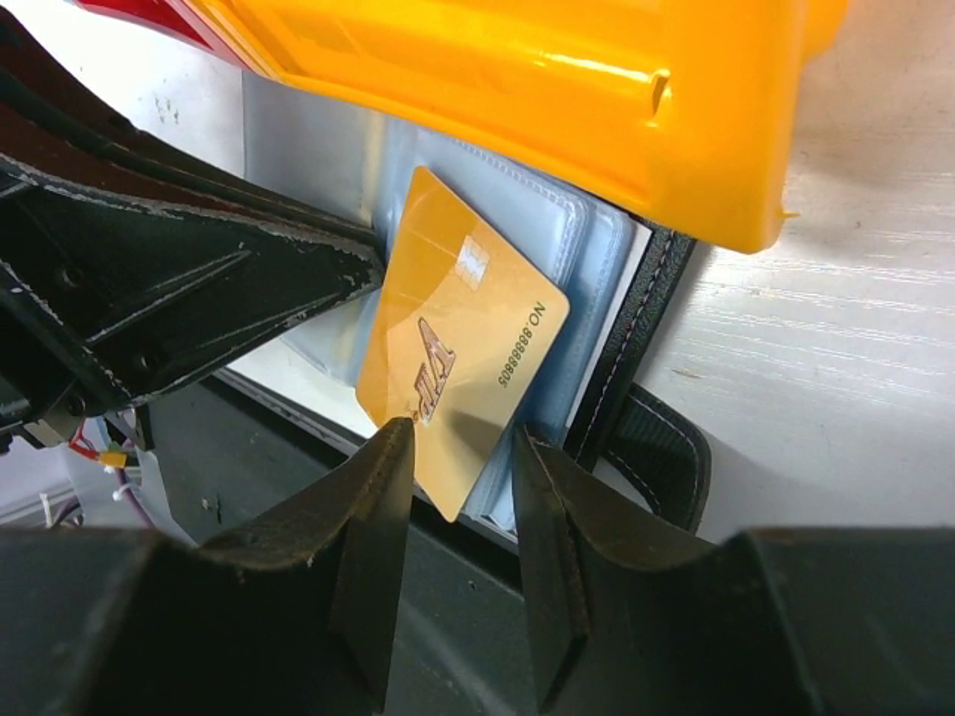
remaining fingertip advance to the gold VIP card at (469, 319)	1.6 cm.
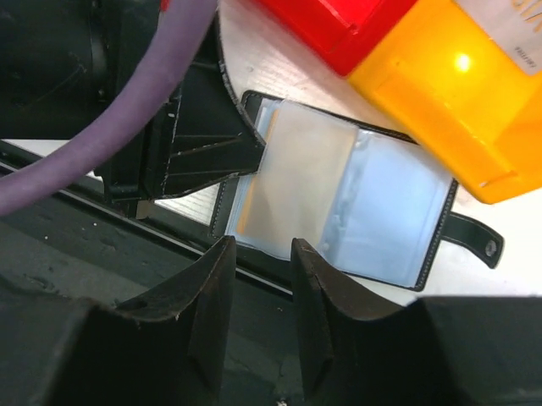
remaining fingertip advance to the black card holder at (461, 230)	5.3 cm.
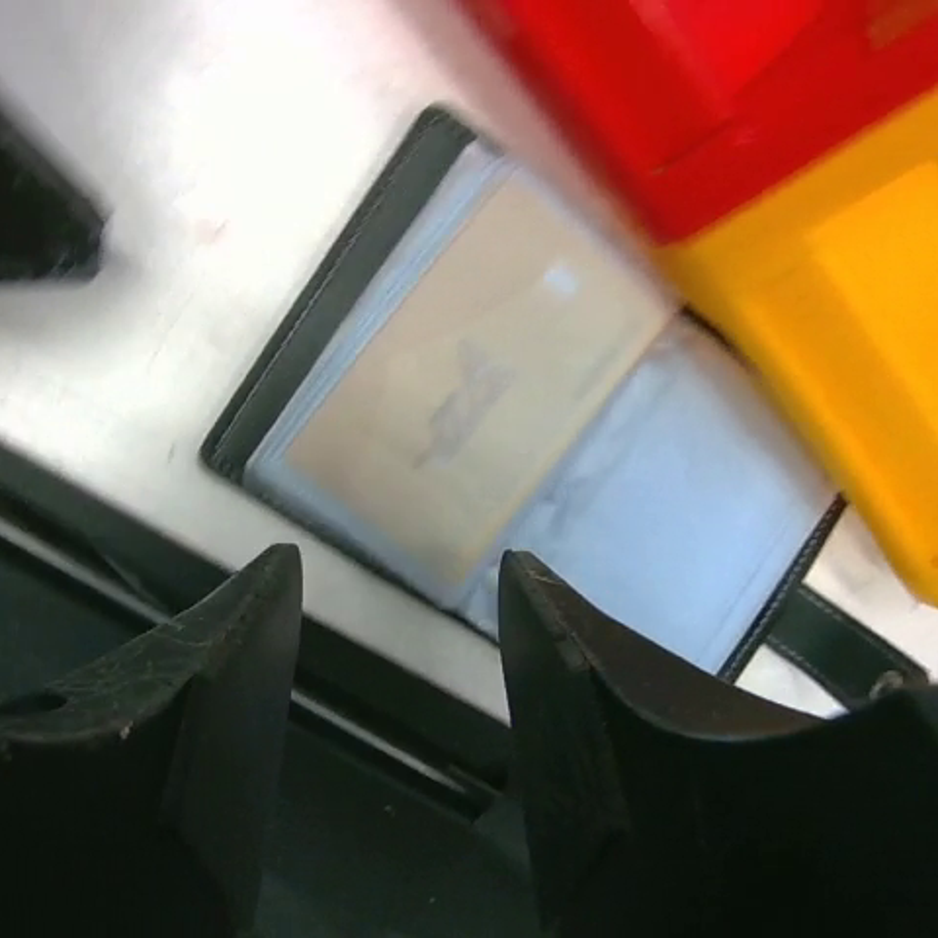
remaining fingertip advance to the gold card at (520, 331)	6.6 cm.
